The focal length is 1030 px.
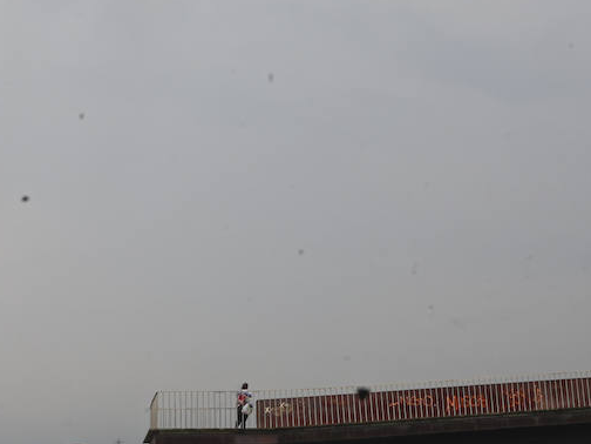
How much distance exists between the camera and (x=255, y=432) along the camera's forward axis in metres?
17.5

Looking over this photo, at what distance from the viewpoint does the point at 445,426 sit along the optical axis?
17.5m

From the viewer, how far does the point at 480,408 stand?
17771 millimetres

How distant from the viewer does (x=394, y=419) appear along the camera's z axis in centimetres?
1763

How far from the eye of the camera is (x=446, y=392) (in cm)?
1789

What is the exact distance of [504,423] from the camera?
17.6 meters

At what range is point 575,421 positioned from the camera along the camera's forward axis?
58.2 feet

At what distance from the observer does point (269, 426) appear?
698 inches

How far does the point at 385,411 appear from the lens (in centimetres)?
1776
